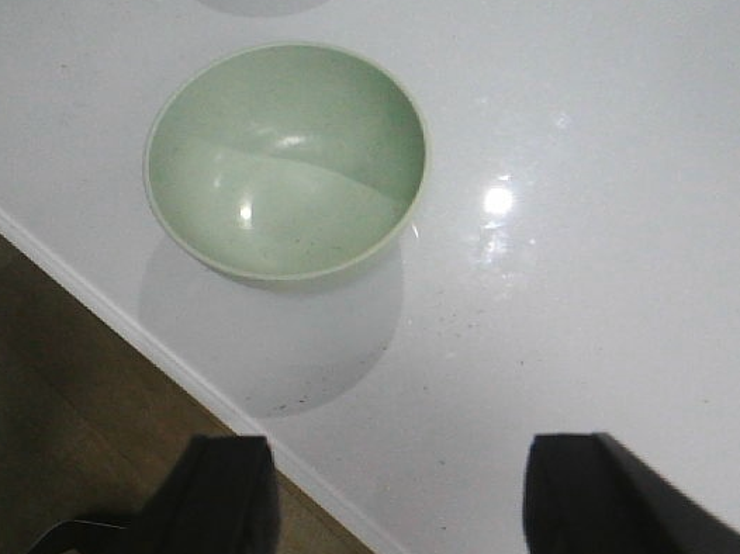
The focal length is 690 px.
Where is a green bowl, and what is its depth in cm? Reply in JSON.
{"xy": [284, 155], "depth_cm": 39.8}
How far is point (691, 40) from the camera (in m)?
0.43
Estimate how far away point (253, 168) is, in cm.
39.3
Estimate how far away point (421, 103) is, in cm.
41.4
